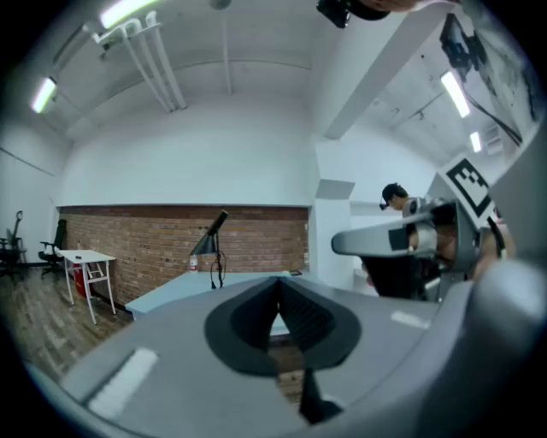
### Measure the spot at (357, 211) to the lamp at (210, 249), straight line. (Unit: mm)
1606mm

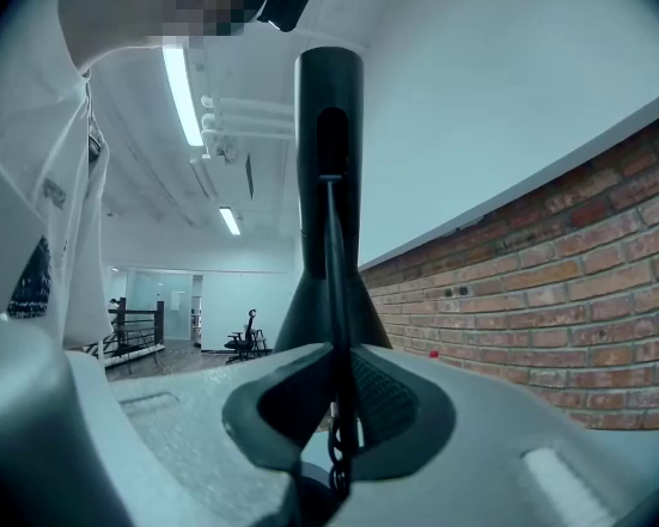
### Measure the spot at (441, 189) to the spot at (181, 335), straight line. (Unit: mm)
6012mm

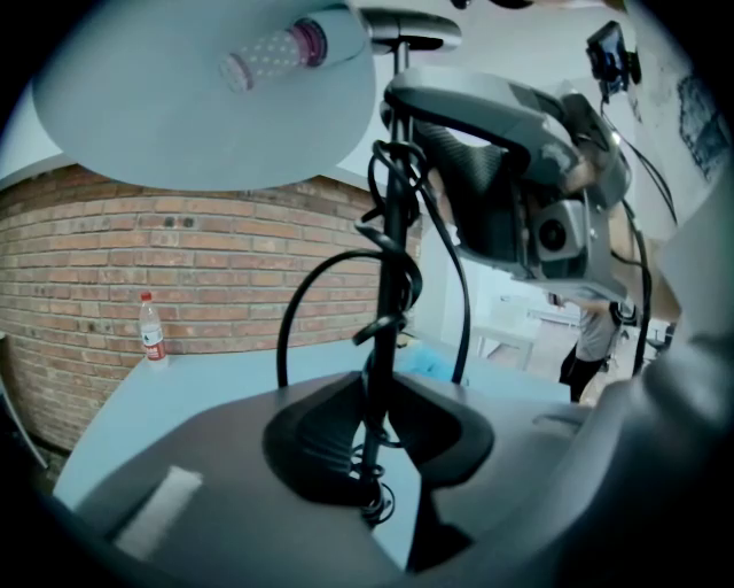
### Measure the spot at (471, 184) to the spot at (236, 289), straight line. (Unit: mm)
657mm

